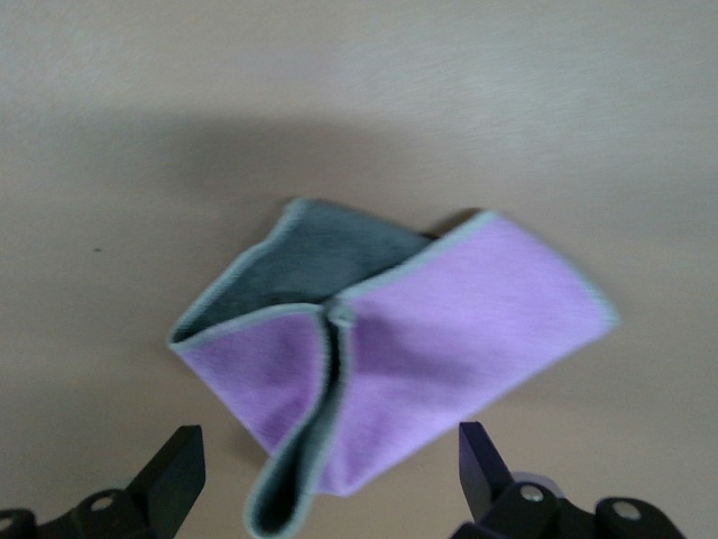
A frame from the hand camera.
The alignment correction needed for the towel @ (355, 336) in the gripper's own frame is 0.8 cm right and 2.4 cm up.
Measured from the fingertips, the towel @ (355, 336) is 5.1 cm away.
